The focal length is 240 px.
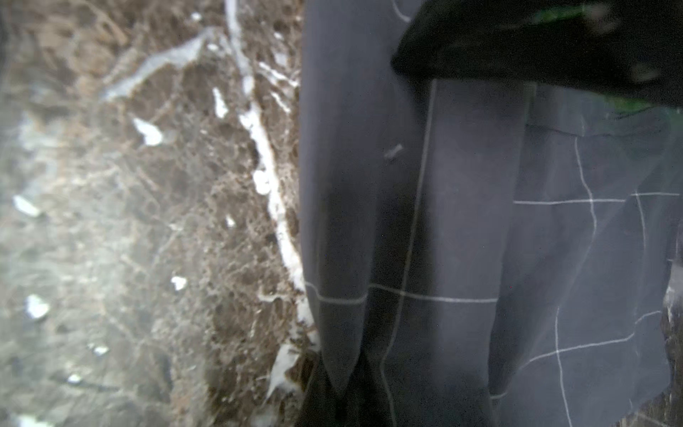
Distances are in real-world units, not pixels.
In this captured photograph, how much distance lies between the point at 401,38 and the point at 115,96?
0.095 meters

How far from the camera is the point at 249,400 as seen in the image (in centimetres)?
8.8

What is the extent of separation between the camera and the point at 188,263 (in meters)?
0.080

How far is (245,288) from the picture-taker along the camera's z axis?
8.7 cm

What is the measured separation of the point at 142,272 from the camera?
7.6 cm

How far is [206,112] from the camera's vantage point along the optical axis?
0.081m

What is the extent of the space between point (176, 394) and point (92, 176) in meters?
0.070

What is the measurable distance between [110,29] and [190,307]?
3.30 inches

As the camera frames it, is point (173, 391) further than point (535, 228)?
No

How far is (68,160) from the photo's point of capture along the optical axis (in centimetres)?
6.9

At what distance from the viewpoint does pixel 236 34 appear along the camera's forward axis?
84 mm

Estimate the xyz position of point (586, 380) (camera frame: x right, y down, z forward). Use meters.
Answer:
(0.147, 0.090, 0.141)

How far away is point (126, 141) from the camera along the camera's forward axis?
7.4 cm

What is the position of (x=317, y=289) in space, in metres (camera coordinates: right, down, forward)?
(-0.008, 0.025, 0.091)

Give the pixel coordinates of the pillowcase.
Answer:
(424,222)

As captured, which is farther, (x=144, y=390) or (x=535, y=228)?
(x=535, y=228)

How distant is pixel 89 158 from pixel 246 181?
4.4cm
